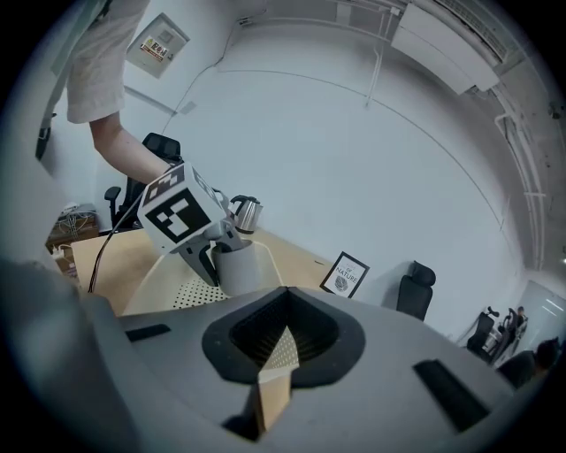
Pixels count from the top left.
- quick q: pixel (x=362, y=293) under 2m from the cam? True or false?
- true
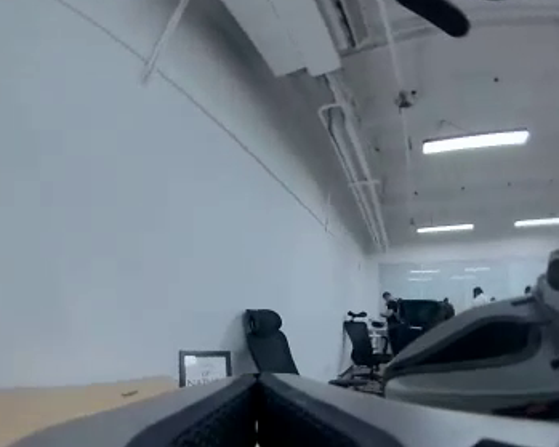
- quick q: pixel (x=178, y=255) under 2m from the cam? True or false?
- true
